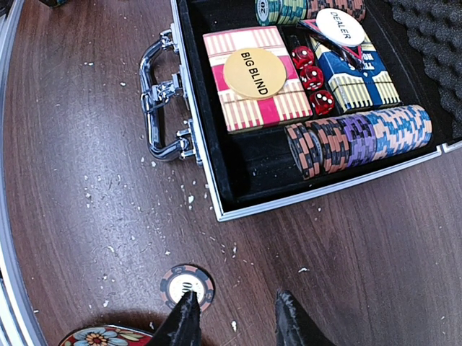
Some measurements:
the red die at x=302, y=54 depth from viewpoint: 18.9 cm
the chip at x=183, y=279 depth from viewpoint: 16.6 cm
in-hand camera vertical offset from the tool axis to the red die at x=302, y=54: up by 10.3 cm
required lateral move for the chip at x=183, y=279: left
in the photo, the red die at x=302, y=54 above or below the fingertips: above
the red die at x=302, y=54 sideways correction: right by 5.6 cm
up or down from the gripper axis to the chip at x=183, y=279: down
